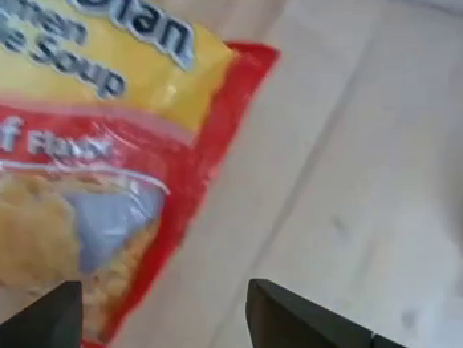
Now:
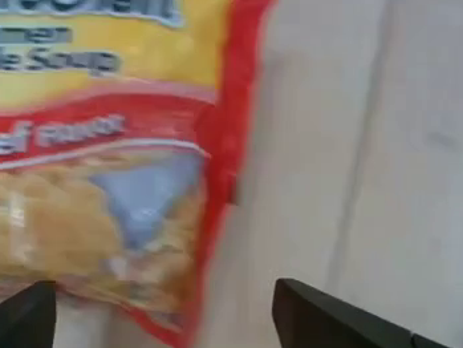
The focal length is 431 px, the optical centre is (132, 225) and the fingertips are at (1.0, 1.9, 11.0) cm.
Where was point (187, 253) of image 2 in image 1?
[129, 281]
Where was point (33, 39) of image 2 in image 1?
[45, 23]
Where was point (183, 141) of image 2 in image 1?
[156, 179]
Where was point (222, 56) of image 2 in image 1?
[210, 105]
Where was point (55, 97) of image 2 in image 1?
[52, 101]
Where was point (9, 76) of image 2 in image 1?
[9, 57]
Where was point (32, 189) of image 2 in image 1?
[8, 194]
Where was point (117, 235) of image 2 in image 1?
[76, 257]
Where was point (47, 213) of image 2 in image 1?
[17, 222]
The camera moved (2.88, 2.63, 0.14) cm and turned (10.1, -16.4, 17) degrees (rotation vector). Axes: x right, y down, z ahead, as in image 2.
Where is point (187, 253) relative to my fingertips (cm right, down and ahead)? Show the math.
Match in image 1: (129, 281)
Lens distortion: small
With the camera's turn undone = (129, 281) rotated by (-10.1, 16.4, -17) degrees = (287, 344)
Shift in x = 287 - 187 = 100 px
Pixels from centre = 287 - 132 = 155 px
Depth = (focal length × move right - pixels from centre × move ahead) / shift = (431 × 2.88 - 155 × 0.14) / 100 = (1241.28 - 21.7) / 100 = 1219.58 / 100 = 12.2 cm
Right of the camera = (x - centre x) × depth / focal length = (187 - 132) × 12.2 / 431 = 1.6 cm
Down from the camera = (y - centre y) × depth / focal length = (253 - 225) × 12.2 / 431 = 0.8 cm
Offset = (right, down, depth) - fingertips = (1.6, 0.8, 12.2) - (1.0, 1.9, 11.0) = (0.6, -1.1, 1.2) cm
Between the fingers? no
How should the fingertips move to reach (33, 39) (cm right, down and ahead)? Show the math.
Match in image 1: (45, 23)
Lens distortion: small
With the camera's turn undone = (45, 23) rotated by (-10.1, 16.4, -17) degrees = (130, 127)
Shift in x = 130 - 33 = 97 px
Pixels from centre = 130 - 132 = -2 px
Depth = (focal length × move right - pixels from centre × move ahead) / shift = (431 × 2.88 - (-2) × 0.14) / 97 = (1241.28 - (-0.28)) / 97 = 1241.56 / 97 = 12.8 cm
Right of the camera = (x - centre x) × depth / focal length = (33 - 132) × 12.8 / 431 = -2.9 cm
Down from the camera = (y - centre y) × depth / focal length = (39 - 225) × 12.8 / 431 = -5.5 cm
Offset = (right, down, depth) - fingertips = (-2.9, -5.5, 12.8) - (1.0, 1.9, 11.0) = (-3.9, -7.4, 1.8) cm
Between the fingers? no
